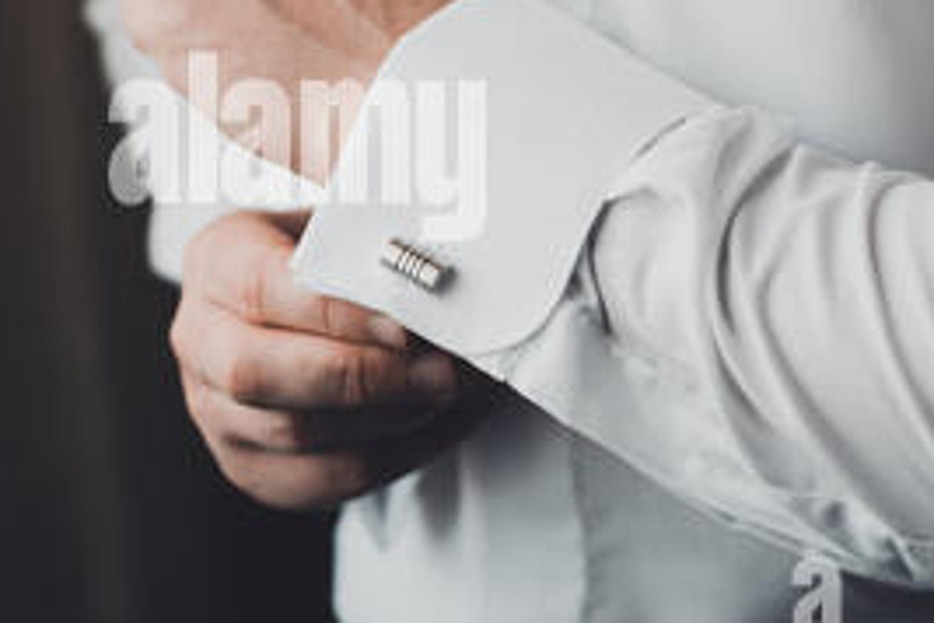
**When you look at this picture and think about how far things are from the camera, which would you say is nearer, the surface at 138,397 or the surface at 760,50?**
surface at 760,50

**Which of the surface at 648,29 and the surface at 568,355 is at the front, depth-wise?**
surface at 568,355

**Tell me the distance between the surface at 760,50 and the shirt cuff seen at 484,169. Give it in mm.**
98

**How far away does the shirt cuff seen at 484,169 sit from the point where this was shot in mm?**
392

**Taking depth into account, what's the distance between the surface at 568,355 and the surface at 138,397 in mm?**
189

